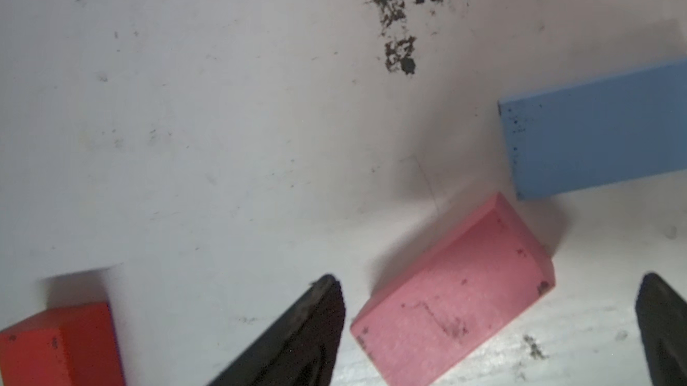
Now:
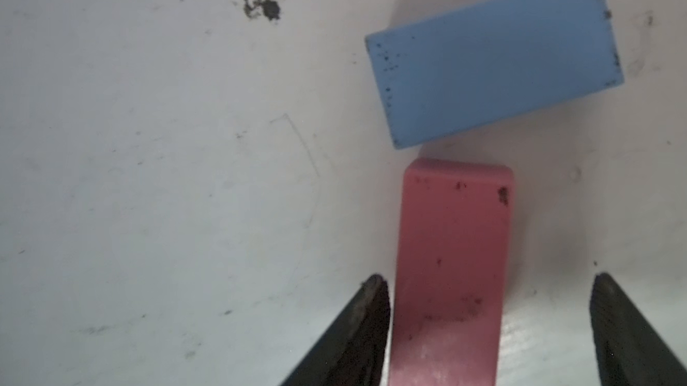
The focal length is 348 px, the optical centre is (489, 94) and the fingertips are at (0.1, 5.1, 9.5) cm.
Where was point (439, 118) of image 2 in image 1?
[560, 177]
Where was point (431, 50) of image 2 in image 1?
[556, 118]
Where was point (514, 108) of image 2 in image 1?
[627, 174]
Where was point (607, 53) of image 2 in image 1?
out of view
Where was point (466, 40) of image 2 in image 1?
[588, 111]
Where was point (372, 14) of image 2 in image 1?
[494, 75]
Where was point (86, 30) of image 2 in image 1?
[259, 73]
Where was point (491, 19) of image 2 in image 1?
[611, 94]
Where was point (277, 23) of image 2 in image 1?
[412, 77]
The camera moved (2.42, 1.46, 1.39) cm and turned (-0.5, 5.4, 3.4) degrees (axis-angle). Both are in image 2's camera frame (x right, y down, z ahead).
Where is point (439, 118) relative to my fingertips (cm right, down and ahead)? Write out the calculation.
Same point in image 1: (560, 177)
Lens distortion: small
With the camera's turn undone = (560, 177) rotated by (0.5, -5.4, -3.4) degrees = (531, 169)
Disparity in x = 531 − 439 = 92 px
Pixels from centre = 531 − 489 = 42 px
Depth = (focal length × move right − pixels from centre × move ahead) / disparity = (348 × 2.42 − 42 × 1.39) / 92 = (842.16 − 58.38) / 92 = 783.78 / 92 = 8.5 cm
Right of the camera = (x − centre x) × depth / focal length = (439 − 489) × 8.5 / 348 = -1.2 cm
Down from the camera = (y − centre y) × depth / focal length = (118 − 94) × 8.5 / 348 = 0.6 cm
Offset = (right, down, depth) − fingertips = (-1.2, 0.6, 8.5) − (0.1, 5.1, 9.5) = (-1.3, -4.5, -1.0) cm
Between the fingers? no
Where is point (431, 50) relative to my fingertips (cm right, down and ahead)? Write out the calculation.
Same point in image 1: (556, 118)
Lens distortion: small
With the camera's turn undone = (556, 118) rotated by (0.5, -5.4, -3.4) degrees = (524, 112)
Disparity in x = 524 − 431 = 93 px
Pixels from centre = 524 − 489 = 35 px
Depth = (focal length × move right − pixels from centre × move ahead) / disparity = (348 × 2.42 − 35 × 1.39) / 93 = (842.16 − 48.65) / 93 = 793.51 / 93 = 8.5 cm
Right of the camera = (x − centre x) × depth / focal length = (431 − 489) × 8.5 / 348 = -1.4 cm
Down from the camera = (y − centre y) × depth / focal length = (50 − 94) × 8.5 / 348 = -1.1 cm
Offset = (right, down, depth) − fingertips = (-1.4, -1.1, 8.5) − (0.1, 5.1, 9.5) = (-1.5, -6.2, -1.0) cm
Between the fingers? no
